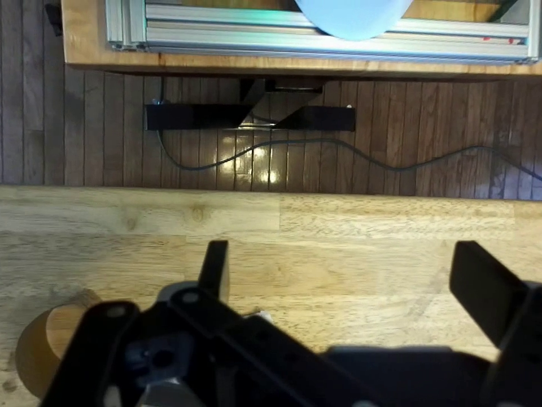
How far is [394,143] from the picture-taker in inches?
56.62

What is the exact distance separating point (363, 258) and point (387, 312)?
2.72 inches

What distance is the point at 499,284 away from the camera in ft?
0.43

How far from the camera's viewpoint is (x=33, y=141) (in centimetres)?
126.6

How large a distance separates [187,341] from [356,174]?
135.7cm

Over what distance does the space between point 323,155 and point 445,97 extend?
487 mm

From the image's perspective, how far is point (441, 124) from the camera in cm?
146.5

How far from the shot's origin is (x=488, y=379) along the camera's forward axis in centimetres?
7.8

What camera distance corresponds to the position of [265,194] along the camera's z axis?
1.452ft

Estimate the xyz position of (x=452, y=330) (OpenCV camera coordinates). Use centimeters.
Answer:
(21.0, 14.8, 48.4)

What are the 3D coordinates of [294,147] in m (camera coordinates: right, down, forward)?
(0.079, -0.185, 1.379)

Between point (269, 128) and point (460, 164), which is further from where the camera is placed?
point (460, 164)

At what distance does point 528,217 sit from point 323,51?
306 mm

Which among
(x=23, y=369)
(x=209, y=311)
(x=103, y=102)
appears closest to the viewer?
(x=209, y=311)

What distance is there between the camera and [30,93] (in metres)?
1.26

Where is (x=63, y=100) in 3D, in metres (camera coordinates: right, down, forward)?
(-0.641, -0.317, 1.272)

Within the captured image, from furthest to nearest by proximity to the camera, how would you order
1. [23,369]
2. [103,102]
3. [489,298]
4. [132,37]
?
[103,102] > [132,37] > [23,369] > [489,298]

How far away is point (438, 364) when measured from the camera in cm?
9.3

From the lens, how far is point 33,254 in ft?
1.32

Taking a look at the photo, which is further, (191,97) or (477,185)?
(477,185)

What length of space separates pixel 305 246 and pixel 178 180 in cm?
95.0

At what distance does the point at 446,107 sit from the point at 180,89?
91.1cm

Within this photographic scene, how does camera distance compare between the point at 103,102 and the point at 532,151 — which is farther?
the point at 532,151
